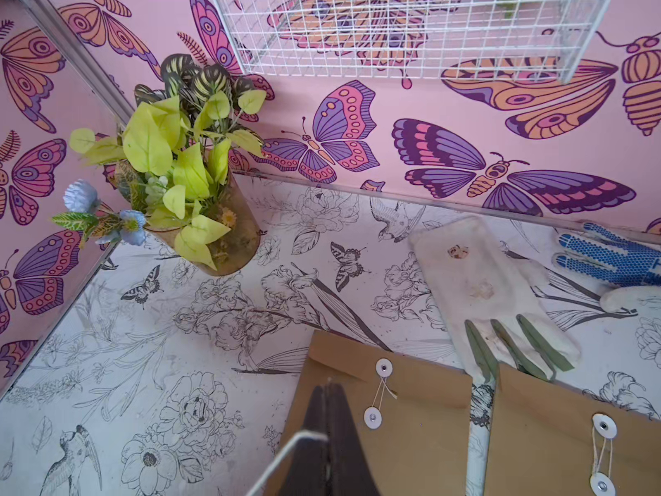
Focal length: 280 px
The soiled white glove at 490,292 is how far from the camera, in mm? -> about 446mm
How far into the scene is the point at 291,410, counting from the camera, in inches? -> about 16.4in
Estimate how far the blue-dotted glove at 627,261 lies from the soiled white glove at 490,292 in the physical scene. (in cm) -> about 20.6cm
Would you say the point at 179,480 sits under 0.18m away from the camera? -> no
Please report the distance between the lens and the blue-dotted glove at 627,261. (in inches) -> about 17.0in
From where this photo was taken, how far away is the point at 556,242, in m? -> about 0.478m
